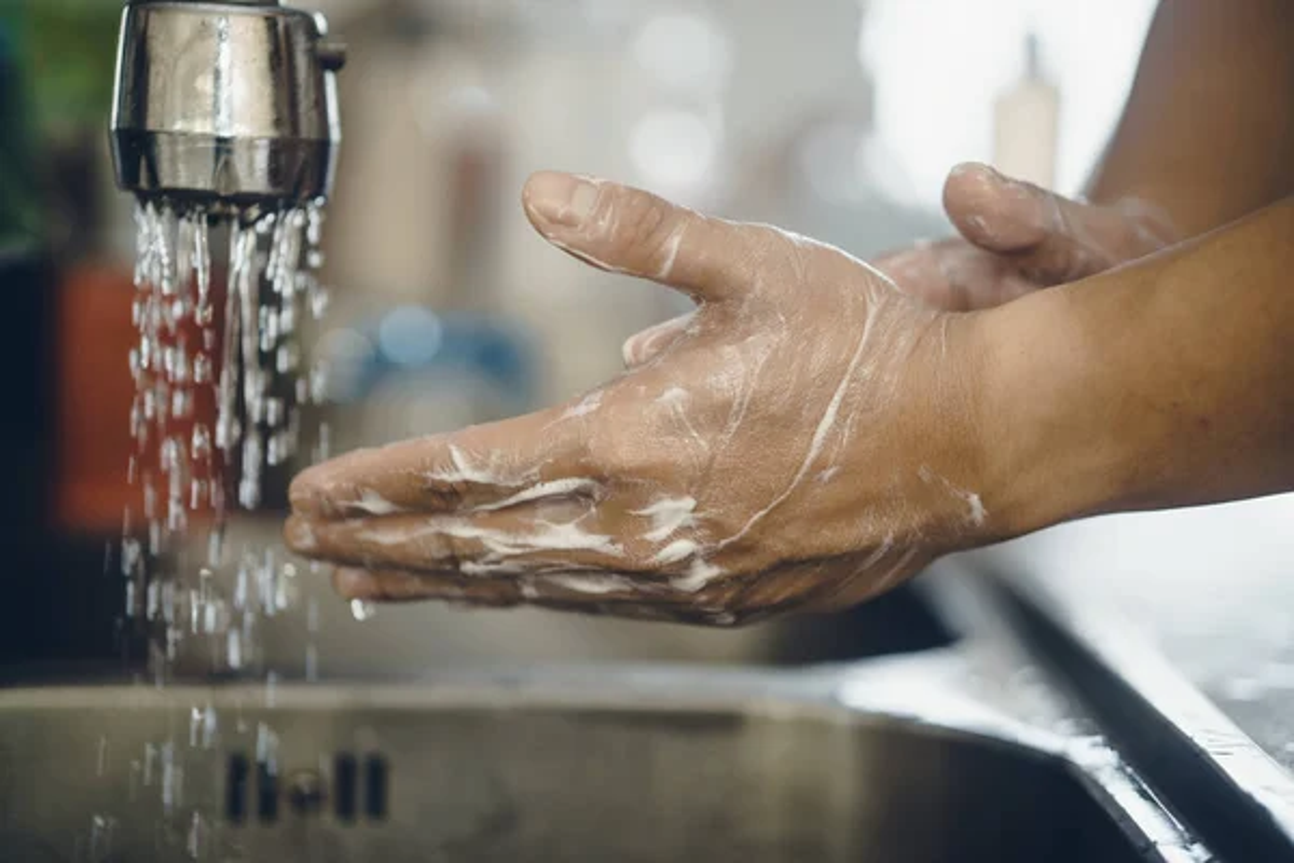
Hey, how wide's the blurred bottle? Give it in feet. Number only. 0.2
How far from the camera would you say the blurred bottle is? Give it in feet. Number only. 7.8
